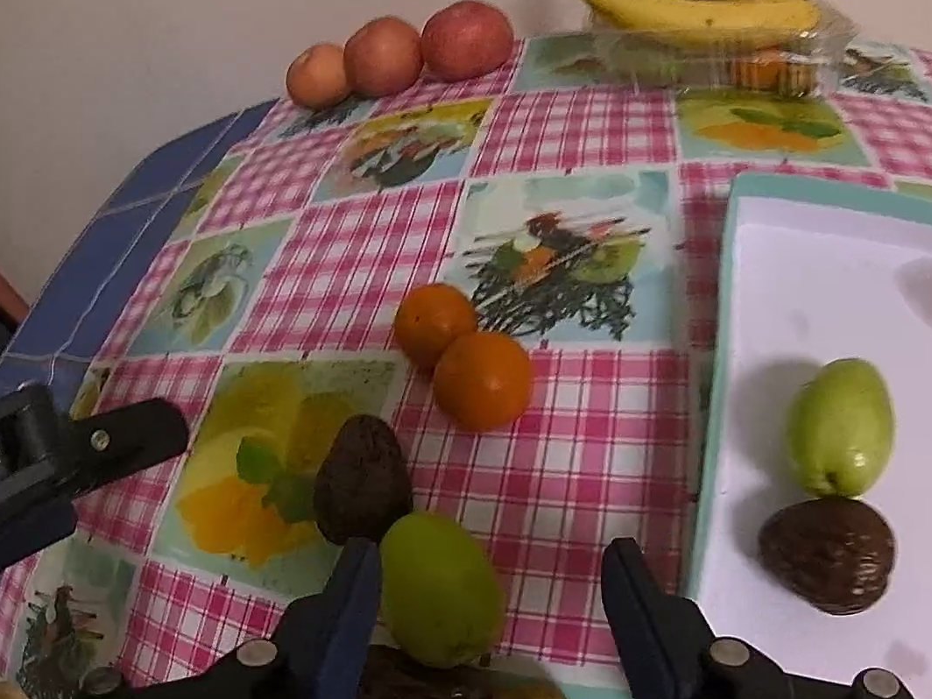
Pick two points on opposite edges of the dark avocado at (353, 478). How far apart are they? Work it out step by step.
Actual size: about 3.6 cm
Endpoints: (313, 481), (410, 476)
Size in the image = sqrt((410 - 313)^2 + (481 - 476)^2) = 97 px
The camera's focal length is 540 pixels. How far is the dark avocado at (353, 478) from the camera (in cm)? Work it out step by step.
Depth = focal length * actual size / size in the image = 540 * 3.6 / 97 = 20.0 cm
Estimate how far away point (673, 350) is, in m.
0.206
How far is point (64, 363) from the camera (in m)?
0.360
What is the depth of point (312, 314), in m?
0.281
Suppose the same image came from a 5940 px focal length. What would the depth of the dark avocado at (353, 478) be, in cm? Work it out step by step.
Depth = focal length * actual size / size in the image = 5940 * 3.6 / 97 = 220.5 cm
